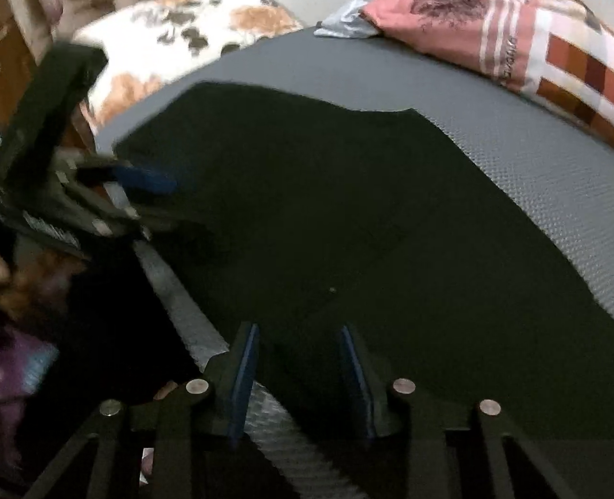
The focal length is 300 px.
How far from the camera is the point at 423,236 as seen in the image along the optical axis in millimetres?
166

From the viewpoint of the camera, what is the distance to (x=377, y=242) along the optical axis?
0.556 ft

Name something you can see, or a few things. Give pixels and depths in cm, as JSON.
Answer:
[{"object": "pants", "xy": [347, 206], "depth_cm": 18.8}]

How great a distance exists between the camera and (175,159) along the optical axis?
0.841 ft

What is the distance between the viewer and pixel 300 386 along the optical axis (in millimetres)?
135

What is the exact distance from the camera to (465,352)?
4.89 inches

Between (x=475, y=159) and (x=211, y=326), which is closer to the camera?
(x=211, y=326)

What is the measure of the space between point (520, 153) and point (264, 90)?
0.265m

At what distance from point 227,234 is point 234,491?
0.515 feet

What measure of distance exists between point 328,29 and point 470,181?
1.682ft

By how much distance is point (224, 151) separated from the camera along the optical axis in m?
0.239

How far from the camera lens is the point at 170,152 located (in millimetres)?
266

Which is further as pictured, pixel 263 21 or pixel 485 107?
pixel 263 21

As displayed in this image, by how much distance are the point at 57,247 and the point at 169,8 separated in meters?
0.689

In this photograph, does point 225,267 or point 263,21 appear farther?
point 263,21

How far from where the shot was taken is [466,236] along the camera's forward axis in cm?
16.1

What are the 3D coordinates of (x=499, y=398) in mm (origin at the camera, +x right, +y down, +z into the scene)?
(93, 71, 106)

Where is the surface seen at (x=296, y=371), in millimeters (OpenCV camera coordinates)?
(-5, 61, 138)
